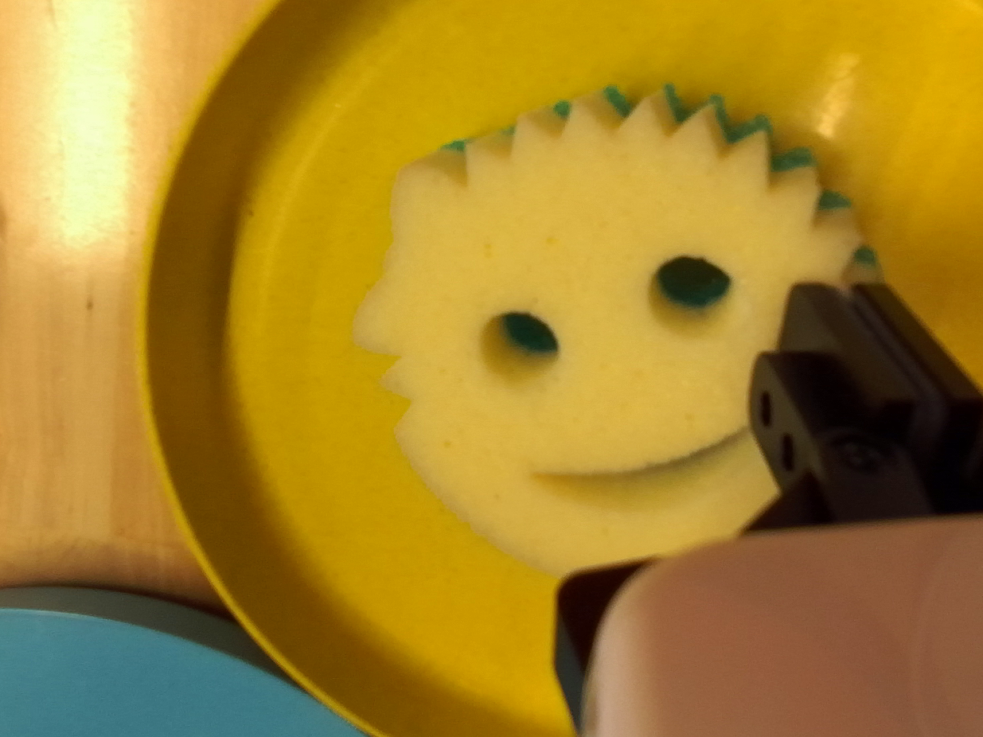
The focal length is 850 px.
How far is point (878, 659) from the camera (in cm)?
6.7
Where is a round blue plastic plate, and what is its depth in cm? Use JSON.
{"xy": [39, 689], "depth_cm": 26.9}
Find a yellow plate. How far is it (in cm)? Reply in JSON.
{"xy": [978, 66], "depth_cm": 17.8}
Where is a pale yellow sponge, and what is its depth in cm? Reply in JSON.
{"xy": [612, 233], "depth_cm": 15.6}
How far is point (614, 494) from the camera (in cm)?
17.5
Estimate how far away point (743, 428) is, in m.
0.169
